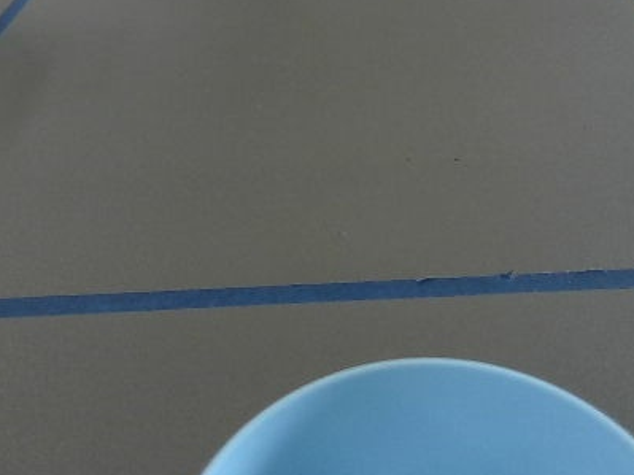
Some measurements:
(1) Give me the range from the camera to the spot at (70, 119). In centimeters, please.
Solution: 37.8 centimetres
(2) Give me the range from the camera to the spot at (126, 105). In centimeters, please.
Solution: 38.6 centimetres
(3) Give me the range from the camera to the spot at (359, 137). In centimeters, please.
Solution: 35.0 centimetres
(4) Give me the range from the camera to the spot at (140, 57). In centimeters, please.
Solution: 42.7 centimetres
